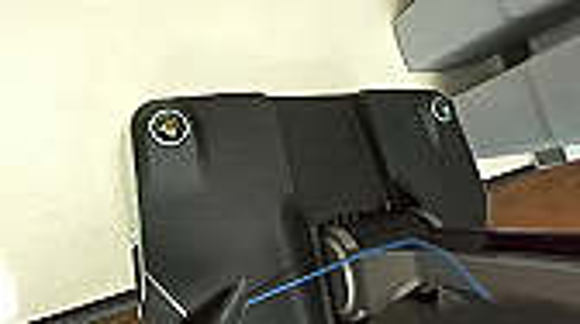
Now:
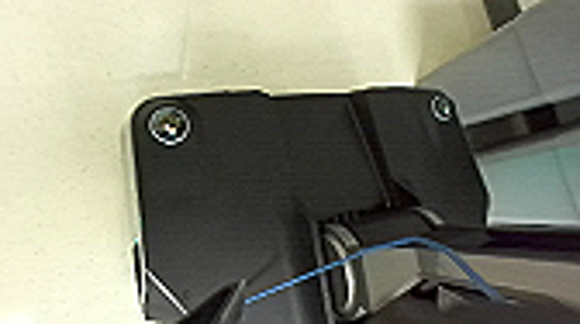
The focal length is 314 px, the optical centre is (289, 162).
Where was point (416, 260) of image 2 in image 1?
[414, 262]
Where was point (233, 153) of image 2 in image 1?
[232, 155]
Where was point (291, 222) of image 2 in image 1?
[291, 224]
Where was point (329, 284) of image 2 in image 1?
[329, 287]
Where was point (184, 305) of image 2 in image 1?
[184, 308]
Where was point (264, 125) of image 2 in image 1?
[263, 127]
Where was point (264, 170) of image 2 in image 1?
[263, 172]
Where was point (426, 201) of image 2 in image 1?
[426, 204]
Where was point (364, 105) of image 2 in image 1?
[364, 108]
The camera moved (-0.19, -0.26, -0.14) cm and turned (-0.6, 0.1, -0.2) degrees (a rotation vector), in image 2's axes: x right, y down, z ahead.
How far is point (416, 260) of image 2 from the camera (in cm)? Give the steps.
In image 1: (414, 262)
Lens distortion: small
Without the rotation = (414, 262) rotated by (0.6, -0.1, 0.2) degrees = (413, 259)
Disparity in x = 413 - 416 = -3 px, too small to triangulate
Depth ≈ 33.9 cm
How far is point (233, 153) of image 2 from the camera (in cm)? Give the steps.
In image 1: (232, 155)
Lens distortion: small
Without the rotation = (232, 155) rotated by (0.6, -0.1, 0.2) degrees = (231, 152)
Disparity in x = 231 - 233 = -2 px, too small to triangulate
Depth ≈ 46.9 cm
